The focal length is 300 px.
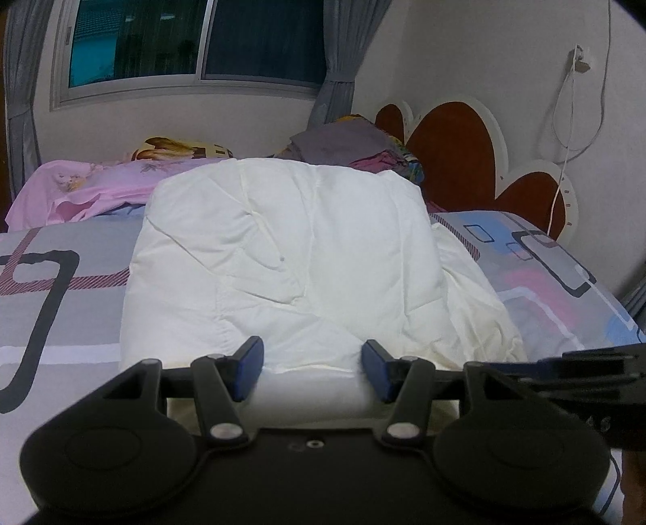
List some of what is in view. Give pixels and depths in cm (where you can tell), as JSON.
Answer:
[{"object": "pink blanket", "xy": [81, 186]}, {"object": "window", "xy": [194, 45]}, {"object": "bed", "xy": [61, 315], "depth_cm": 23.7}, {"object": "large white padded quilt", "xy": [283, 263], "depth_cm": 16.8}]

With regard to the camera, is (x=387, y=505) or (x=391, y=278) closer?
(x=387, y=505)

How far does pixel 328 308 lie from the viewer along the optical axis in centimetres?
16.1

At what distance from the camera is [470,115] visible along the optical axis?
1.128 m

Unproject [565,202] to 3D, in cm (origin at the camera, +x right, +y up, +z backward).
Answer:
(93.0, 26.5, -80.7)

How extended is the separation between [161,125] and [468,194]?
1607 mm

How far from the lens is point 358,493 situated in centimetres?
4.3

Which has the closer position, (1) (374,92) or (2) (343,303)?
(2) (343,303)

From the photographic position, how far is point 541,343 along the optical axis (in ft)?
1.120

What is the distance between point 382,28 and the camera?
1.421m

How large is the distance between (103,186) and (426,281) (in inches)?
25.04

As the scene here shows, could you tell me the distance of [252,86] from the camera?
1.452 m

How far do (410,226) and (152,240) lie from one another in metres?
0.170

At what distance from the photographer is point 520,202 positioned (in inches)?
39.05

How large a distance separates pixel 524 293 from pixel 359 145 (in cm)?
110.3

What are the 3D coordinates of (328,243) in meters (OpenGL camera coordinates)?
(0.007, 0.017, -0.173)

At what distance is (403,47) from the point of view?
1497 mm

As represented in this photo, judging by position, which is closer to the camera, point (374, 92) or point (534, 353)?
point (534, 353)
